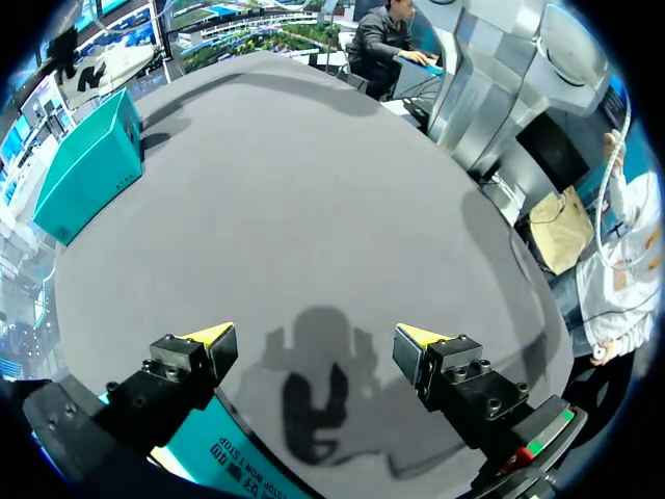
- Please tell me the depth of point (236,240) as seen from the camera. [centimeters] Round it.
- Its depth is about 29 cm.
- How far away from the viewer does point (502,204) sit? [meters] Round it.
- Around 0.69 m.
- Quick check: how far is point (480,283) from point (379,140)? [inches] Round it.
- Roughly 13 in.
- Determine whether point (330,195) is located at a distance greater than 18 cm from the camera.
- Yes
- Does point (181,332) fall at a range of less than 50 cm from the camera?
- Yes
